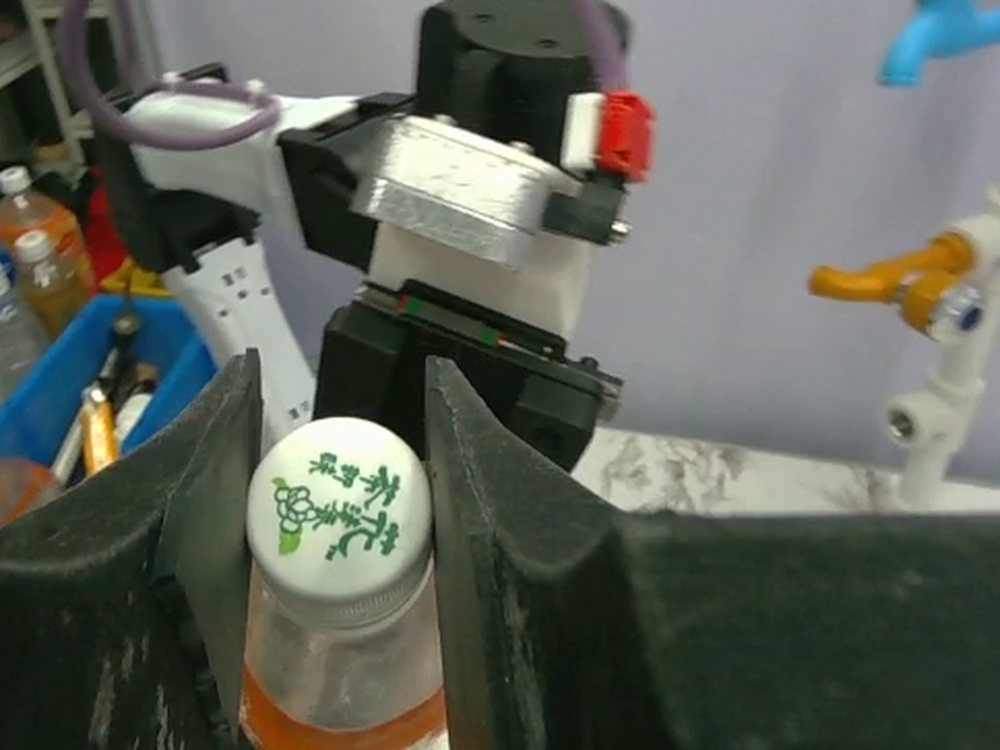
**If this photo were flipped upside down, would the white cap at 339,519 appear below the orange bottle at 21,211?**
no

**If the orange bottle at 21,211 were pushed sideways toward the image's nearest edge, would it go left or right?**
left

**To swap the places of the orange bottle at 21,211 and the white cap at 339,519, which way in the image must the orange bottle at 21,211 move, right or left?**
right

